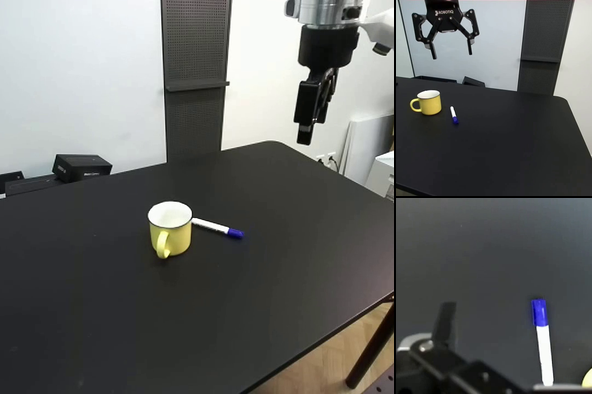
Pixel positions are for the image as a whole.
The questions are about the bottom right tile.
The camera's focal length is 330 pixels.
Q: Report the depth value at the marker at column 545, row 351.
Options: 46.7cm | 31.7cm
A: 46.7cm
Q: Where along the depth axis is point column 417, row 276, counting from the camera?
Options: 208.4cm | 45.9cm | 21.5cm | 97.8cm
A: 45.9cm
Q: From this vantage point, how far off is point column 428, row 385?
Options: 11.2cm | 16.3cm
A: 11.2cm
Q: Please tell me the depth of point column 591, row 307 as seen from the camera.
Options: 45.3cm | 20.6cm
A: 45.3cm
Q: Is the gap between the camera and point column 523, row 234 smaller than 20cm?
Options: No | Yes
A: No
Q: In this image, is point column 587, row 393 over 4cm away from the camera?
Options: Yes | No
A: Yes
